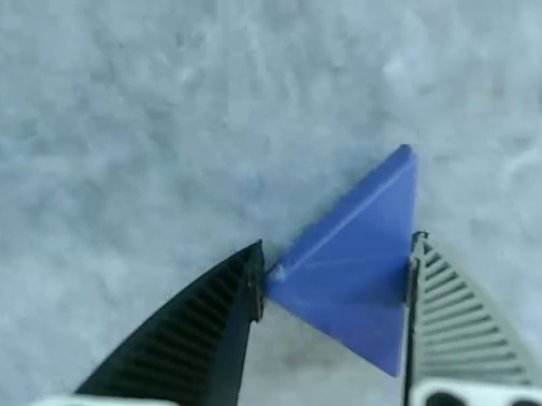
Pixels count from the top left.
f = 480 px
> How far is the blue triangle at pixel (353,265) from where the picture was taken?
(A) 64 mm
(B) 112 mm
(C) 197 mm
(B) 112 mm
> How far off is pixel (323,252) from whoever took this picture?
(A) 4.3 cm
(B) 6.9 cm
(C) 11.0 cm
(C) 11.0 cm
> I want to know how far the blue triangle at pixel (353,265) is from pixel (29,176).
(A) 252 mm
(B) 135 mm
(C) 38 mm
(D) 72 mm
(D) 72 mm
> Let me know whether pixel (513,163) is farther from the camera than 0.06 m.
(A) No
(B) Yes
(B) Yes
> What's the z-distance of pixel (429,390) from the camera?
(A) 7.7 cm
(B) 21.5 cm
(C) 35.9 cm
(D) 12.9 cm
(A) 7.7 cm
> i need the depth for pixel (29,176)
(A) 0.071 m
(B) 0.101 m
(B) 0.101 m
